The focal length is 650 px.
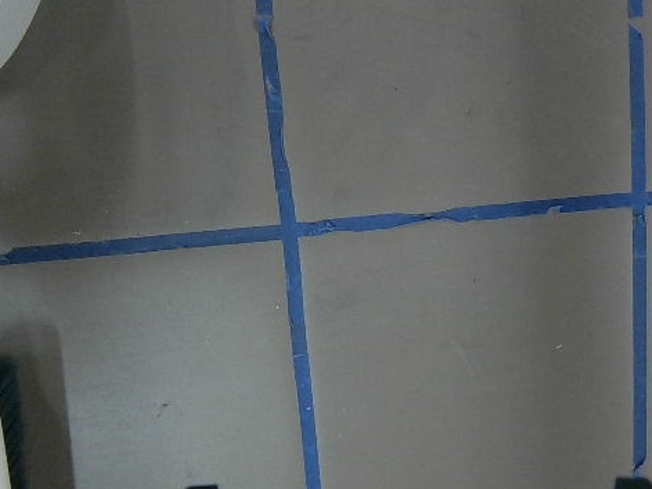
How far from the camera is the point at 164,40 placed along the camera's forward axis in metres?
0.405

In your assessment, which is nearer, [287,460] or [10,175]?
[10,175]

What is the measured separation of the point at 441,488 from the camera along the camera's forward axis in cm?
45.1

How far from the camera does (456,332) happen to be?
43.6 cm

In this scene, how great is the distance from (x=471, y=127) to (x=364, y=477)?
25.1 centimetres

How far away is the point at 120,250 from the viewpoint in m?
0.422

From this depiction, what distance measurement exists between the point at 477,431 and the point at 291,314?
6.12 inches

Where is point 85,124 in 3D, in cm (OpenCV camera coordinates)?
(-14.8, -7.4, 41.0)

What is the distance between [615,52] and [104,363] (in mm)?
390

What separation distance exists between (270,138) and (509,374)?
228mm

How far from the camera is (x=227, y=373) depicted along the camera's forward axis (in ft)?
1.427

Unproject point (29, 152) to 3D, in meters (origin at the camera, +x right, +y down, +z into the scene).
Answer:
(-0.182, -0.057, 0.412)

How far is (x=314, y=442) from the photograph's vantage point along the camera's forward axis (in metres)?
0.443

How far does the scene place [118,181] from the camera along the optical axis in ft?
1.365

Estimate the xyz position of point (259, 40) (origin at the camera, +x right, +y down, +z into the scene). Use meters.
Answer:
(-0.041, -0.126, 0.407)

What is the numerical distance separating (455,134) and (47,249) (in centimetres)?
27.0

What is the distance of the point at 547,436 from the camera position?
0.448 m

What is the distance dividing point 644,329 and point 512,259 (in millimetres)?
110

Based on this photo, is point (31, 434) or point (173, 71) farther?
point (31, 434)

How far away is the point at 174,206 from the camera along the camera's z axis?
0.419 m
